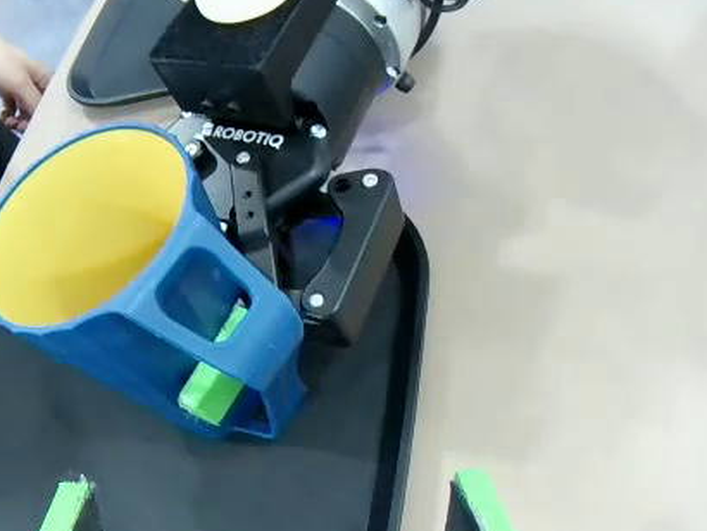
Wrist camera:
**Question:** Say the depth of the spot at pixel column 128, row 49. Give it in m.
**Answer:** 0.458 m

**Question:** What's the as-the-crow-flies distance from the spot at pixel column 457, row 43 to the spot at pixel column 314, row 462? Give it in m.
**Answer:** 0.276 m

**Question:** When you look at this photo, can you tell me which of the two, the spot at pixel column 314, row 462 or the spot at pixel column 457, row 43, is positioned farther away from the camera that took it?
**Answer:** The spot at pixel column 457, row 43

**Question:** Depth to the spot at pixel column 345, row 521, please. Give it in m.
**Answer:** 0.236 m

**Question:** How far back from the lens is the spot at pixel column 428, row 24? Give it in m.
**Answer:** 0.288 m

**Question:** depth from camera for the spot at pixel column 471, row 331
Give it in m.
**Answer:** 0.276 m

